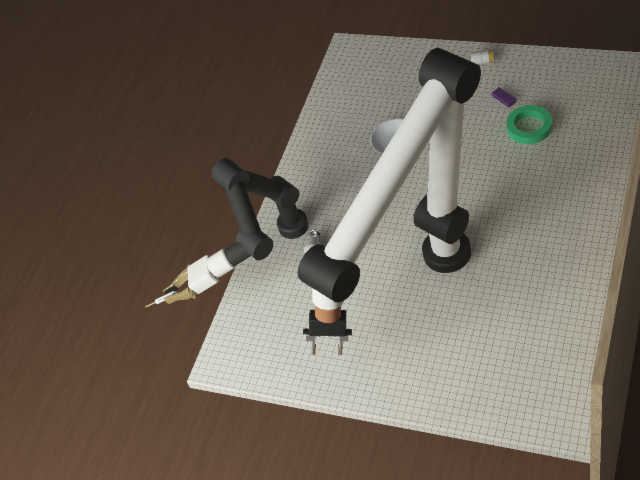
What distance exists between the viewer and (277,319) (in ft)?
8.144

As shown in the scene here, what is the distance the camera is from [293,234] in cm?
260.3

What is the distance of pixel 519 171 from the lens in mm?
2614

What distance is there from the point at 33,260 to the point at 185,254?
56.4cm

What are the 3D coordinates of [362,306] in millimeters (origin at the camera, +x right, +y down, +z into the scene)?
(99, 154, 2458)

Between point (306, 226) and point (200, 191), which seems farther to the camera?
point (200, 191)

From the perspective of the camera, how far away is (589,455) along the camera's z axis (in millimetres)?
2130

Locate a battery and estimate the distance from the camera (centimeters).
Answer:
(482, 57), 284.4 centimeters

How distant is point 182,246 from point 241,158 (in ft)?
1.382

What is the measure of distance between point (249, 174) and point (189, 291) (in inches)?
11.71

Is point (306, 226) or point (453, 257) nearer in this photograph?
point (453, 257)

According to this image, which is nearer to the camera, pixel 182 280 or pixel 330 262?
pixel 330 262

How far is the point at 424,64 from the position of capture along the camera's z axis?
83.77 inches

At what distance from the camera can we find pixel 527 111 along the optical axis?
2.703m

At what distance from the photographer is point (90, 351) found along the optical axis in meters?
3.439

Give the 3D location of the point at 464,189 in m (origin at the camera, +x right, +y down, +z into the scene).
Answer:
(0.356, -0.125, 2.613)

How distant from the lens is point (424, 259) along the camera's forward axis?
2485 millimetres

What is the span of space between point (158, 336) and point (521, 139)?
140.0cm
